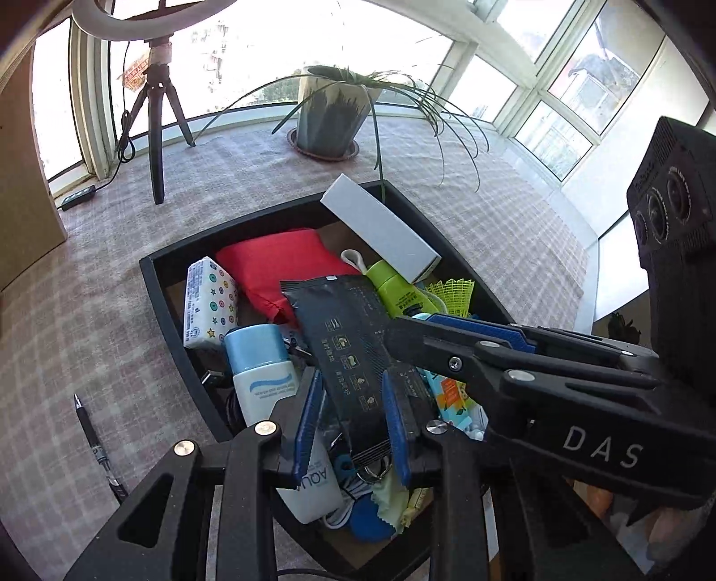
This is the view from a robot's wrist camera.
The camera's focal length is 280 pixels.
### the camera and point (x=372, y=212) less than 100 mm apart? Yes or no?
no

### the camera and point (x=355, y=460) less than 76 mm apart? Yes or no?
no

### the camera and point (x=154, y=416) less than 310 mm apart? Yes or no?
yes

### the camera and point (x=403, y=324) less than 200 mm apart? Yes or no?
yes

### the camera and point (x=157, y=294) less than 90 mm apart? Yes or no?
no

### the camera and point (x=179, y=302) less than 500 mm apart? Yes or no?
yes

